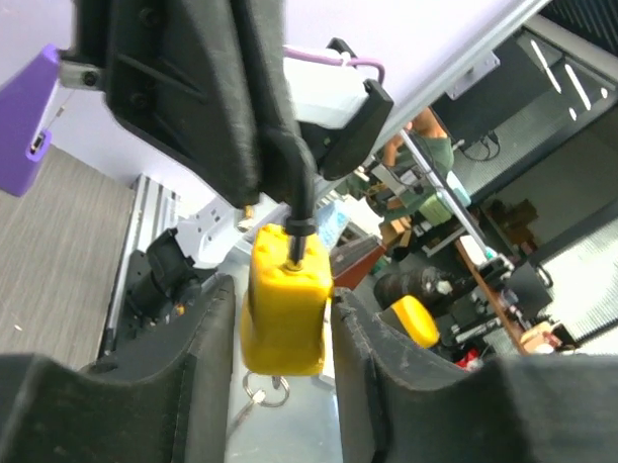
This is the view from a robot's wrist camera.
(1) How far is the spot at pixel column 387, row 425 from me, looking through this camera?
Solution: about 63 mm
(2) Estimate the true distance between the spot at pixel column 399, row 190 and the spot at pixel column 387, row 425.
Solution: about 1037 mm
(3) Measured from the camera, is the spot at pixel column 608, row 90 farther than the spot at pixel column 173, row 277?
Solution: yes
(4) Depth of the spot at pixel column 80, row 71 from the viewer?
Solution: about 160 mm
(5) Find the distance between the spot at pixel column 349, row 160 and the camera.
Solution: about 482 mm
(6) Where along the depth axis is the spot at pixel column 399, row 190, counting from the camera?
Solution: about 1070 mm
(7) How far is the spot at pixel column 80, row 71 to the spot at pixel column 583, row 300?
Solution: about 4498 mm
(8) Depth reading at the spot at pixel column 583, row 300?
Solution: about 3856 mm
